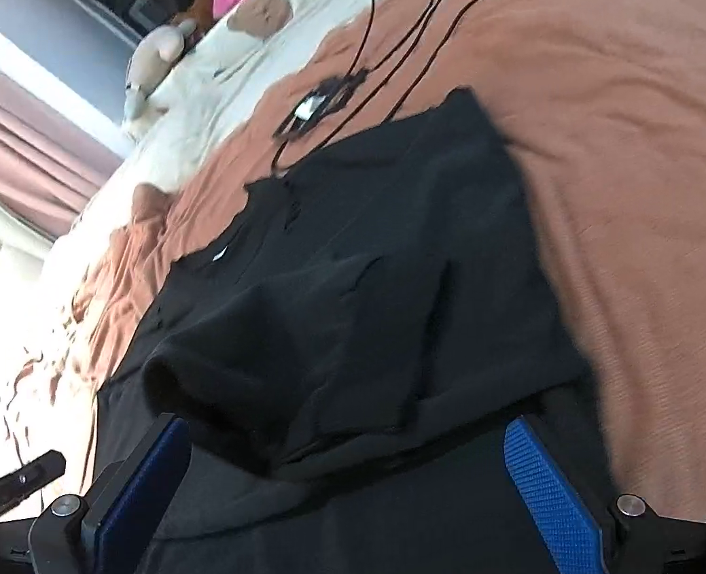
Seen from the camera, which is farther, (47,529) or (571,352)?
(571,352)

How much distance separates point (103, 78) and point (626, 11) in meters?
2.579

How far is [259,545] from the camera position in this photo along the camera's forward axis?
20.4 centimetres

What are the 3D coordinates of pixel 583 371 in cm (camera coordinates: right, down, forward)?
(10.5, 3.8, 17.0)

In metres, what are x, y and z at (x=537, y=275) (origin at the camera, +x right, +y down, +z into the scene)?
(0.095, -0.007, 0.205)

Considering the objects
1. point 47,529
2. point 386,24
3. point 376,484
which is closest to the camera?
point 47,529

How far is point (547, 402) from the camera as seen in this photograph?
16.9 cm

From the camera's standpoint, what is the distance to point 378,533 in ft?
0.573

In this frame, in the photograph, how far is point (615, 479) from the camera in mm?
146

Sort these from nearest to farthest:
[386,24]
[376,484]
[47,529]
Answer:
[47,529]
[376,484]
[386,24]

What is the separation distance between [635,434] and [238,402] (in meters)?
0.192

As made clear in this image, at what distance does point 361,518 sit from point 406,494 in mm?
26

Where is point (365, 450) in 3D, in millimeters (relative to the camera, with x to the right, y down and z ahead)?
(6, 77, 191)

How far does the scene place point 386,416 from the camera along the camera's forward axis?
19.3cm

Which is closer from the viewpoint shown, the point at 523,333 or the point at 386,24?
the point at 523,333

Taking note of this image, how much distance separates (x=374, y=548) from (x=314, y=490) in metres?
0.048

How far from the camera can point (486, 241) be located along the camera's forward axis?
8.96 inches

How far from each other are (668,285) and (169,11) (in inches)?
74.45

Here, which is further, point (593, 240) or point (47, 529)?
point (593, 240)

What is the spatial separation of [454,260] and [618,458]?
0.135m

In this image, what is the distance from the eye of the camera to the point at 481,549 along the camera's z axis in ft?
0.477

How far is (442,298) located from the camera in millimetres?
220

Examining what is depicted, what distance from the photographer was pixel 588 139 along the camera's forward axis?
0.774ft
